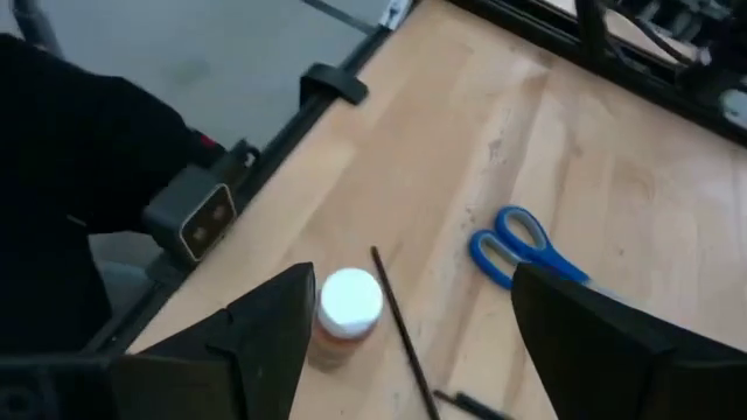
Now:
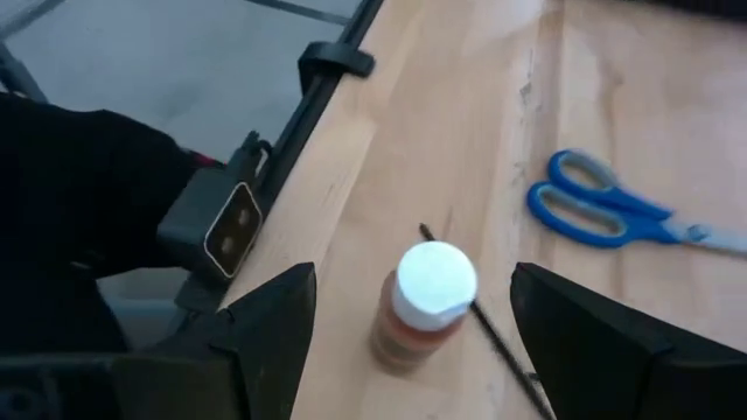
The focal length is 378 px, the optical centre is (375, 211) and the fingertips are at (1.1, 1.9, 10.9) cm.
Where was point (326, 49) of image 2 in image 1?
[327, 72]
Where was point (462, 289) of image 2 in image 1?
[369, 310]
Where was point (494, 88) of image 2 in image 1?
[468, 136]
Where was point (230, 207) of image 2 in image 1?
[208, 203]
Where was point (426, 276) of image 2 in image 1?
[343, 295]
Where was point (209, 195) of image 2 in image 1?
[192, 190]
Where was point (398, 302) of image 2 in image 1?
[319, 311]
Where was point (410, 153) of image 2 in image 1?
[378, 181]
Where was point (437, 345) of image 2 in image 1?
[348, 350]
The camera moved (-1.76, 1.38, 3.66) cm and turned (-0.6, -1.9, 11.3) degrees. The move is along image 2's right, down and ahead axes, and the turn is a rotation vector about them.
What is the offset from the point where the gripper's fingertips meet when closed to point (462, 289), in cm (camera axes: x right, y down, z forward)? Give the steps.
In image 1: (369, 310)
Lens distortion: small
Corrected for the turn = (369, 310) rotated by (0.6, 1.9, -11.3) degrees = (401, 304)
Shift in x = 401 − 462 = -61 px
Pixels from centre = 401 − 375 = 26 px
Depth = (focal length × move right − pixels from centre × move ahead) / shift = (378 × (-1.76) − 26 × 3.66) / (-61) = (-665.28 − 95.16) / (-61) = -760.44 / (-61) = 12.5 cm
Right of the camera = (x − centre x) × depth / focal length = (462 − 375) × 12.5 / 378 = 2.9 cm
Down from the camera = (y − centre y) × depth / focal length = (289 − 211) × 12.5 / 378 = 2.6 cm
Offset = (right, down, depth) − fingertips = (2.9, 2.6, 12.5) − (1.1, 1.9, 10.9) = (1.8, 0.7, 1.6) cm
Between the fingers? maybe
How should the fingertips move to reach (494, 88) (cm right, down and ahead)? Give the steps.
In image 1: (468, 136)
Lens distortion: small
Corrected for the turn = (468, 136) rotated by (0.6, 1.9, -11.3) degrees = (464, 113)
Shift in x = 464 − 494 = -30 px
Pixels from centre = 464 − 375 = 89 px
Depth = (focal length × move right − pixels from centre × move ahead) / shift = (378 × (-1.76) − 89 × 3.66) / (-30) = (-665.28 − 325.74) / (-30) = -991.02 / (-30) = 33.0 cm
Right of the camera ≈ 10.4 cm
Down from the camera ≈ -10.9 cm
Offset = (right, down, depth) − fingertips = (10.4, -10.9, 33.0) − (1.1, 1.9, 10.9) = (9.3, -12.8, 22.1) cm
Between the fingers? no
